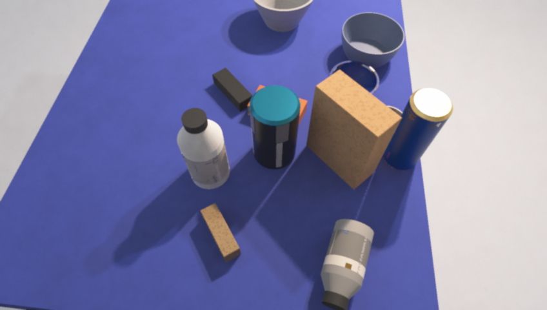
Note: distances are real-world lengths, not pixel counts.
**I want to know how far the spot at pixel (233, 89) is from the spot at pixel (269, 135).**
~170 mm

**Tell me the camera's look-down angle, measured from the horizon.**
~59°

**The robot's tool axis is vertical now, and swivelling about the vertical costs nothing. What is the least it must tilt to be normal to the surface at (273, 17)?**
~68°

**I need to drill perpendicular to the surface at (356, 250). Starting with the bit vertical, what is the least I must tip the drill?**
~15°

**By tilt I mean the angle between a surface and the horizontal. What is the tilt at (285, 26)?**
~67°

